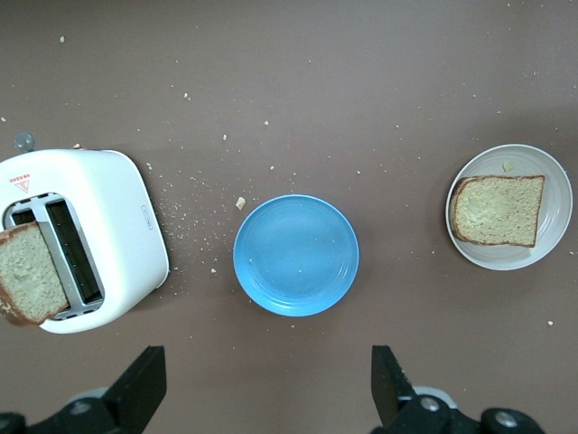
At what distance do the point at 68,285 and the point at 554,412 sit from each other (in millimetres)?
801

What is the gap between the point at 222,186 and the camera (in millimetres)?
557

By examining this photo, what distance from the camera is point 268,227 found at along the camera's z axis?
1.833 feet

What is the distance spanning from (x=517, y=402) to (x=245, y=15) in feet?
2.575

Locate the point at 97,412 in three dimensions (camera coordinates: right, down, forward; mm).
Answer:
(-56, 56, 101)

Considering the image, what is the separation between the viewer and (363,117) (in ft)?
1.772

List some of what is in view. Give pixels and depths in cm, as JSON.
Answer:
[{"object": "blue plate", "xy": [297, 255], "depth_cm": 56.9}, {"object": "beige plate", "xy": [506, 259], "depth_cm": 55.9}, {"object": "white toaster", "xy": [108, 226], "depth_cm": 41.8}]

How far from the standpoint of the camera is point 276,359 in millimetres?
601

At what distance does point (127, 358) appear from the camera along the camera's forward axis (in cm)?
60.3

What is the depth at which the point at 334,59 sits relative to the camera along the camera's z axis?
0.527 m

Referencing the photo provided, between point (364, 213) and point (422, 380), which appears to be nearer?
point (364, 213)

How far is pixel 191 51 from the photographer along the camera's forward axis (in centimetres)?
52.6

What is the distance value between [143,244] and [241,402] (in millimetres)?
336

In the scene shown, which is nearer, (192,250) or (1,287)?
(1,287)

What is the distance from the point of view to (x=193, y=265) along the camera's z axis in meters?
0.577

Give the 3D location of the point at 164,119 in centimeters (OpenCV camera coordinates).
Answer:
(-19.8, -15.7, 54.1)

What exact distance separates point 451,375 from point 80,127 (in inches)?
29.02

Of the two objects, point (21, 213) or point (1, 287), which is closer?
point (1, 287)
